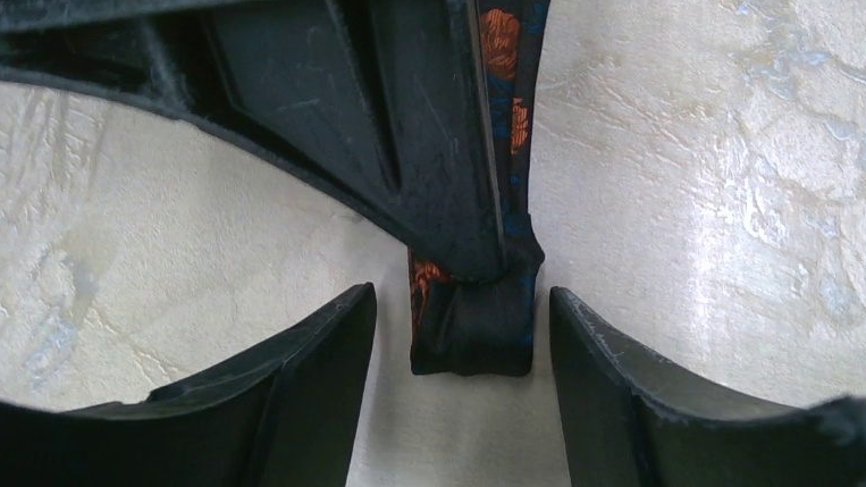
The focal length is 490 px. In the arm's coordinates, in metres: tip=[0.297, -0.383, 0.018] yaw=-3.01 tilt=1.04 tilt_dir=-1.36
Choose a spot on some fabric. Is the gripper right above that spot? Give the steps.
Fabric: pixel (470, 317)
Spot straight below the gripper: (460, 297)
Error right in the image ≈ 0.004 m
Error up in the image ≈ -0.006 m
Image right, in the arm's axes = (cos(yaw), sin(yaw)) = (cos(-3.01), sin(-3.01)) = (-0.991, -0.131)
Image up, in the arm's axes = (-sin(yaw), cos(yaw)) = (0.131, -0.991)
Move = error right × image right + error up × image up = 0.004 × (-0.991, -0.131) + (-0.006) × (0.131, -0.991) = (-0.005, 0.005) m
Target = tip + move = (0.297, -0.383) + (-0.005, 0.005) = (0.292, -0.378) m
Length of the move = √((-0.005)² + 0.005²) = 0.007 m
Lined up (within 0.02 m)? 0.007 < 0.02, so yes
